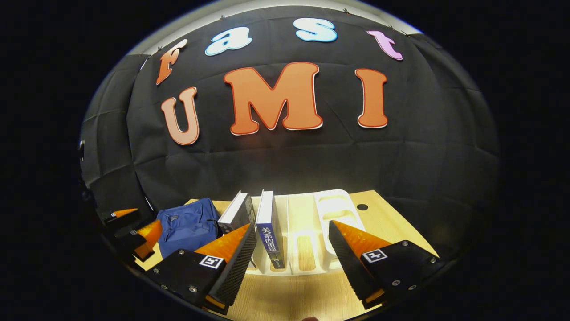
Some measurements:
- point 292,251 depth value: 39.0 centimetres
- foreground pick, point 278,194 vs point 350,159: point 350,159
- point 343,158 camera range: 59.6 centimetres
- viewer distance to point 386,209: 51.3 centimetres
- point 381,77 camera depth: 39.8 centimetres
